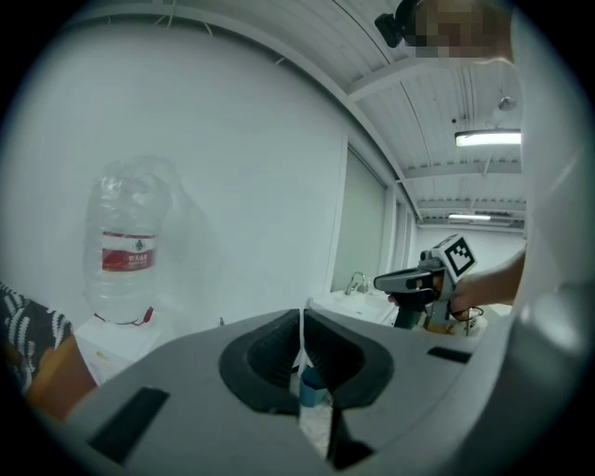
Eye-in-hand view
- camera depth of the spot at pixel column 364, row 165: 1776 mm
- the spot at pixel column 290, row 218 z distance from camera: 919 mm
- the spot at pixel column 317, row 138 or the spot at pixel column 280, row 228 farther away: the spot at pixel column 317, row 138
- dist the spot at pixel column 337, row 224 to the spot at pixel column 290, row 218: 487 mm
- estimated depth of the spot at pixel column 298, row 228: 965 mm
- the spot at pixel column 337, row 224 z distance from camera: 1215 mm
- the spot at pixel column 377, row 160 range from camera: 1722 mm
